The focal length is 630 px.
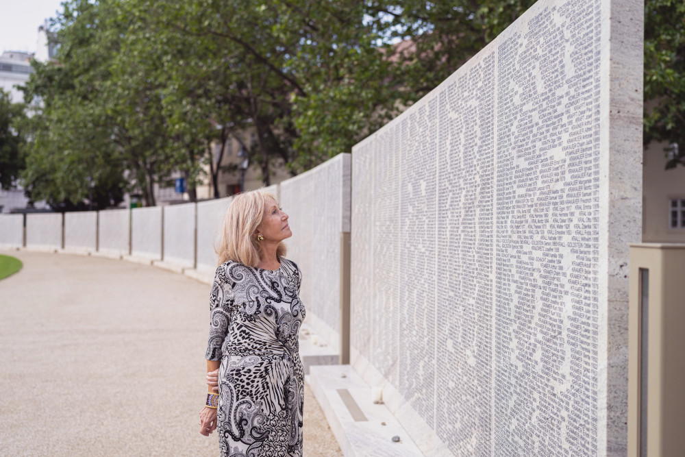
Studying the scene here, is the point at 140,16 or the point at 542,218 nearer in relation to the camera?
the point at 542,218

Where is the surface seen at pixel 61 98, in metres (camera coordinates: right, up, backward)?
(-14.54, 6.73, -32.34)

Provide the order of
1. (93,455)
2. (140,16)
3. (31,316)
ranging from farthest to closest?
(140,16), (31,316), (93,455)

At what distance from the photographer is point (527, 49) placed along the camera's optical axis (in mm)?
2469

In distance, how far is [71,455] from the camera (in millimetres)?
4383

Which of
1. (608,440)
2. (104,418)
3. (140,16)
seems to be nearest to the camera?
(608,440)

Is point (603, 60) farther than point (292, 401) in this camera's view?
No

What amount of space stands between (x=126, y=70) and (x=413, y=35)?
39.6ft

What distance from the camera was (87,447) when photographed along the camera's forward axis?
4559mm

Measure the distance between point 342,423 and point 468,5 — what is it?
11968 millimetres

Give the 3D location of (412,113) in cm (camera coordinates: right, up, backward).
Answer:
(48, 79, -428)

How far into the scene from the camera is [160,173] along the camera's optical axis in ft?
112

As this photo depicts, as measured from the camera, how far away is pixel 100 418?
17.2 ft

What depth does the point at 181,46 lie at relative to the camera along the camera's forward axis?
65.7 feet

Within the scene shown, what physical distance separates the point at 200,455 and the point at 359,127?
1059 centimetres

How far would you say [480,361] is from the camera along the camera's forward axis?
9.36 feet

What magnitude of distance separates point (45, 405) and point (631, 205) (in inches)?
214

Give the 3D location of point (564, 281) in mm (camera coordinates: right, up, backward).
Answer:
(748, -178, -2111)

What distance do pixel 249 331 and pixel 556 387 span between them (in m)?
1.34

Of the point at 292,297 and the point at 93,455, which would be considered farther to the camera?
the point at 93,455

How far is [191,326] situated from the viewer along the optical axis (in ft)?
33.1

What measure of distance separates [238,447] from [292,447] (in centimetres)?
32

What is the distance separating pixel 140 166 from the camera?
32844 mm
